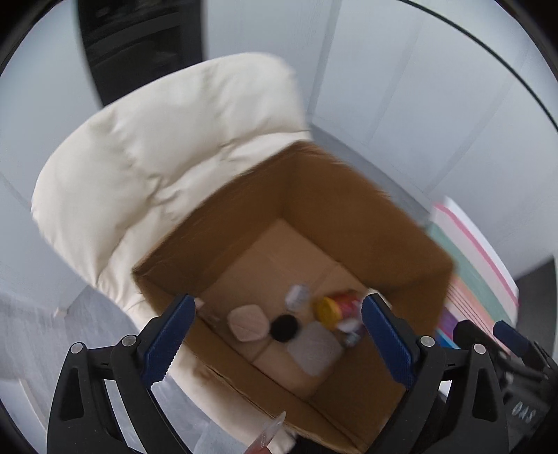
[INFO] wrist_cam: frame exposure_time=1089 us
[request] Based on this photo, what's the distance between the spot at <195, 232> and the open brown cardboard box near <366, 217>?
[reply] around 23.6 cm
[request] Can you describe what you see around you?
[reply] I'm looking down at a brown box with a few small items at the bottom, including a black one and a red and yellow one. A puffy cream object sits behind it, with pale grey surfaces around. Black gripper parts show along the lower edge of my view.
[request] whether the point near <167, 149> is farther from the viewer than the point near <336, 308>
Yes or no?
[reply] no
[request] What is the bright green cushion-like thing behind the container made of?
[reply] It's cream, not green, and I can't tell what it's made of.
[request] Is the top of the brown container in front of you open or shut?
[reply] Its top is open, so the inside can be seen.
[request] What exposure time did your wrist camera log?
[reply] The logged exposure time was 1089 us.
[request] What's the depth of the spot at <332, 387> in this frame?
[reply] around 29.1 cm
